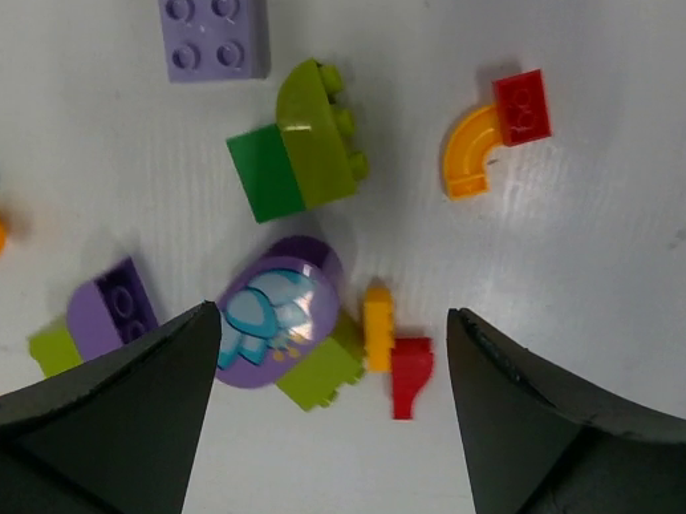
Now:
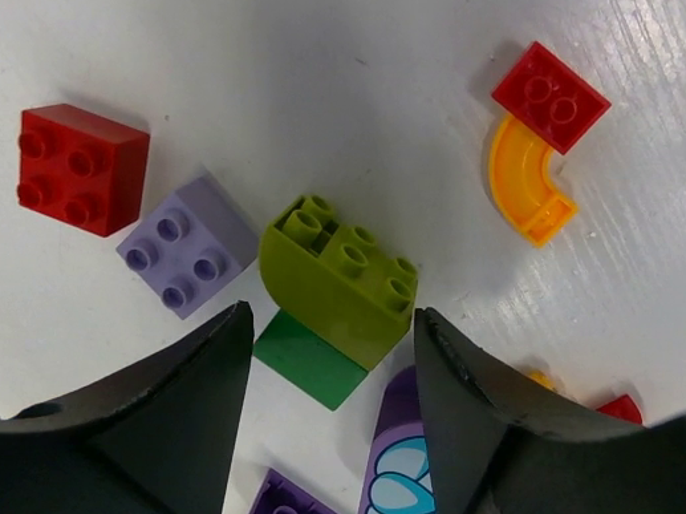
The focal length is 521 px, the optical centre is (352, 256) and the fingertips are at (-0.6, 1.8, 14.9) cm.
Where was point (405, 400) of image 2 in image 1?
[304, 245]
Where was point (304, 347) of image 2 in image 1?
[276, 168]
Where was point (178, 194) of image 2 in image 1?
out of view
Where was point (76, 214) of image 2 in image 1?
out of view
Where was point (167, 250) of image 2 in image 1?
[204, 20]
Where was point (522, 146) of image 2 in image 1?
[481, 130]
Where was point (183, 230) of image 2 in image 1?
[231, 15]
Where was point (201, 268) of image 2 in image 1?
[220, 51]
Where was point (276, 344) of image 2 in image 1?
[255, 153]
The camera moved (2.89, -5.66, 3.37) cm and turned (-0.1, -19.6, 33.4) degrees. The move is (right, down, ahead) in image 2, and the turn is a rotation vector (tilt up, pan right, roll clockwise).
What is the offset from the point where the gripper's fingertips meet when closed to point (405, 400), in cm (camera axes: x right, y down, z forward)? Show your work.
Match in image 1: (304, 245)
Lens distortion: small
Corrected for the turn = (304, 245) rotated by (0.1, 19.6, -33.4) degrees = (476, 221)
Shift in y = 221 - 400 = -179 px
Pixels from centre = 221 - 256 = -35 px
Depth = (focal length · move down - pixels from centre · move ahead) / shift = (521 · (-5.66) - (-35) · 3.37) / (-179) = (-2948.86 - (-117.95)) / (-179) = -2830.91 / (-179) = 15.8 cm
Right of the camera = (x - centre x) · depth / focal length = (405 - 352) · 15.8 / 521 = 1.6 cm
Down from the camera = (y - centre y) · depth / focal length = (400 - 256) · 15.8 / 521 = 4.4 cm
From the fingertips = (right, down, depth) - fingertips = (1.6, 4.4, 15.8) - (-0.6, 1.8, 14.9) = (2.2, 2.6, 0.9) cm
Would closing now pinch that exact spot? no
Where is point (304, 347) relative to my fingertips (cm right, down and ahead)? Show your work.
Match in image 1: (276, 168)
Lens distortion: small
Corrected for the turn = (276, 168) rotated by (0.1, 19.6, -33.4) degrees = (410, 173)
Shift in y = 173 - 347 = -174 px
Pixels from centre = 173 - 256 = -83 px
Depth = (focal length · move down - pixels from centre · move ahead) / shift = (521 · (-5.66) - (-83) · 3.37) / (-174) = (-2948.86 - (-279.71)) / (-174) = -2669.15 / (-174) = 15.3 cm
Right of the camera = (x - centre x) · depth / focal length = (304 - 352) · 15.3 / 521 = -1.4 cm
Down from the camera = (y - centre y) · depth / focal length = (347 - 256) · 15.3 / 521 = 2.7 cm
From the fingertips = (right, down, depth) - fingertips = (-1.4, 2.7, 15.3) - (-0.6, 1.8, 14.9) = (-0.8, 0.9, 0.4) cm
Would closing now pinch that exact spot? yes
